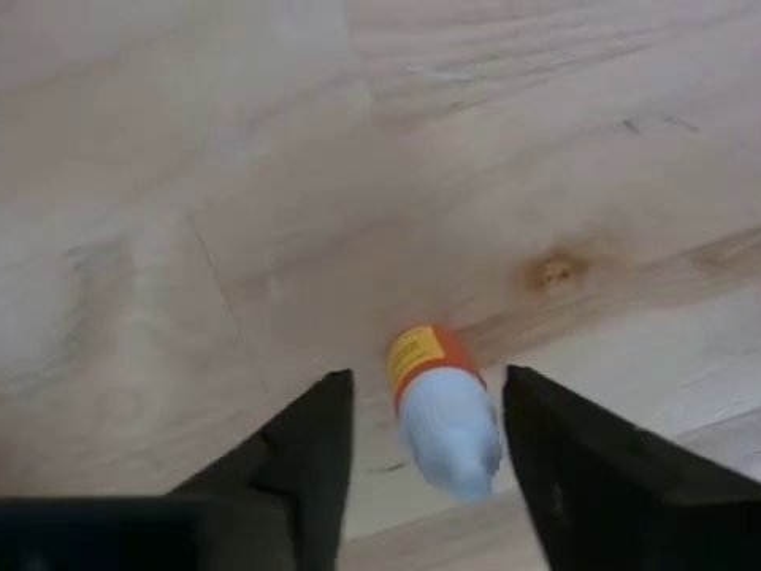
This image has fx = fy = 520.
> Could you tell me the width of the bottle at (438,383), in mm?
Approximately 17 mm.
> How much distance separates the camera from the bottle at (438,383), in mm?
98 mm from the camera.
